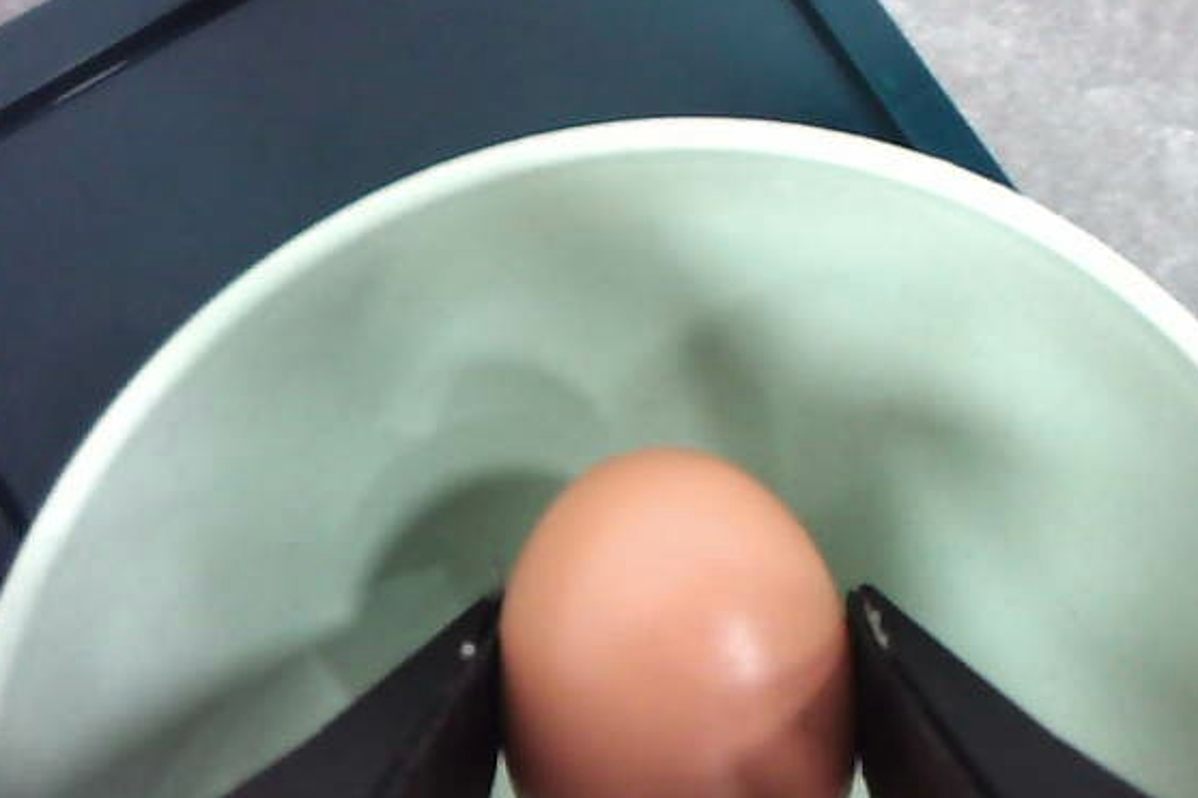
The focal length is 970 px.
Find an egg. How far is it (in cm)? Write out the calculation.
Pixel: (676, 650)
Edge pixels: (504, 676), (850, 676)
Size in the image = 850 - 504 = 346 px
Physical size ≈ 3.9 cm
Depth = focal length × physical size / size in the image = 970 × 3.9 / 346 = 10.9 cm
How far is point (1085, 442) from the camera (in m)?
0.113
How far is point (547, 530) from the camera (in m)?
0.117
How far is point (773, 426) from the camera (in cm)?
13.9
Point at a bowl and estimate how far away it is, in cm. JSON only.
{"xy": [1007, 435], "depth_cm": 11.9}
